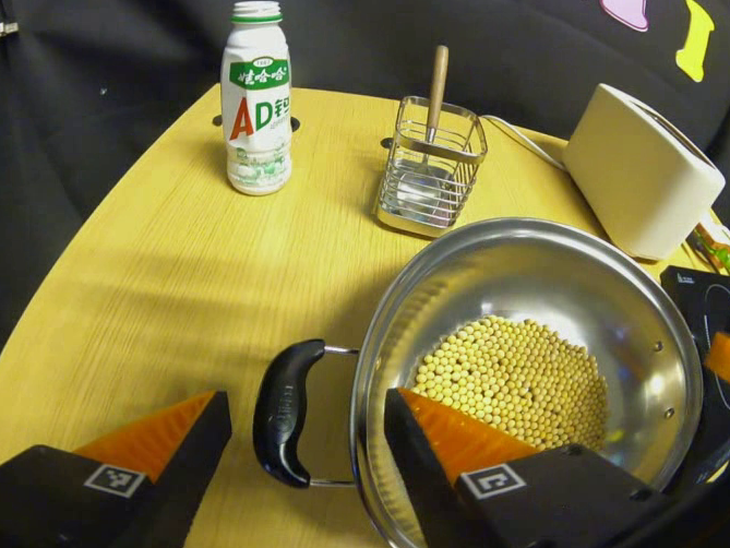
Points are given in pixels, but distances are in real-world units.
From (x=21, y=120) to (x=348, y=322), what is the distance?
2.087ft

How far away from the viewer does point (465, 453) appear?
9.8cm

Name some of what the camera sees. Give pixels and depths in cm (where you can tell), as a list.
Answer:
- milk bottle (256, 100): 22.9 cm
- steel pot (538, 275): 25.0 cm
- cooktop (702, 297)
- wire basket (431, 165)

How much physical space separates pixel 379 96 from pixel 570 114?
0.399m

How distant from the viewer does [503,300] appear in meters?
0.257

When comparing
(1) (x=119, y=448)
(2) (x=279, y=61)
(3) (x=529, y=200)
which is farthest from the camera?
(3) (x=529, y=200)

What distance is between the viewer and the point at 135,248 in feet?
0.793

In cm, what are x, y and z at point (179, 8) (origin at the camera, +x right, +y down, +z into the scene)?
(-27.4, -47.7, 33.7)

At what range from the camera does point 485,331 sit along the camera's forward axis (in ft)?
0.813

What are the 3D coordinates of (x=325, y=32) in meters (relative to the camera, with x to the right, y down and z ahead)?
(-0.044, -0.429, 0.424)

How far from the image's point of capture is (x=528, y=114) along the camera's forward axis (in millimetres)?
558

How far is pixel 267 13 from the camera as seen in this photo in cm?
18.0

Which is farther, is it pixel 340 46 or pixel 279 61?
pixel 340 46

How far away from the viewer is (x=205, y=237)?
0.265 m

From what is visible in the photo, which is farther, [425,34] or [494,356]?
[425,34]

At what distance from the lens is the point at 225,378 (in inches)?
7.75

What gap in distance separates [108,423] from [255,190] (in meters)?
0.251

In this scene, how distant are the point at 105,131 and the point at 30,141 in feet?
0.512
